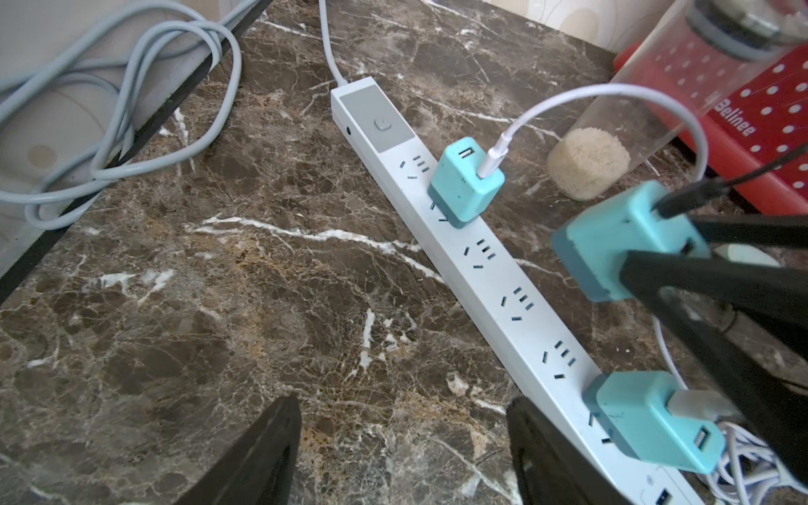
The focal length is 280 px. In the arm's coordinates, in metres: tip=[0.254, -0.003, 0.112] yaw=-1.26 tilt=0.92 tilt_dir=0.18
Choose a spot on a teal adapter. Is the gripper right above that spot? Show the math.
Teal adapter: pixel (627, 398)
Going straight down, the gripper lands at: (374, 403)
Error right in the picture ≈ 0.129 m
Error up in the picture ≈ 0.003 m
Picture right, in the arm's axes = (cos(yaw), sin(yaw)) = (cos(-1.26), sin(-1.26)) = (0.306, -0.952)
Picture up, in the arm's axes = (-sin(yaw), cos(yaw)) = (0.952, 0.306)
Move = error right × picture right + error up × picture up = 0.129 × (0.306, -0.952) + 0.003 × (0.952, 0.306) = (0.042, -0.122) m
New position = tip + move = (0.254, -0.003) + (0.042, -0.122) = (0.296, -0.125) m
Length of the move = √(0.042² + (-0.122)²) = 0.129 m
Lined up (within 0.02 m)? 0.129 ≥ 0.02, so no
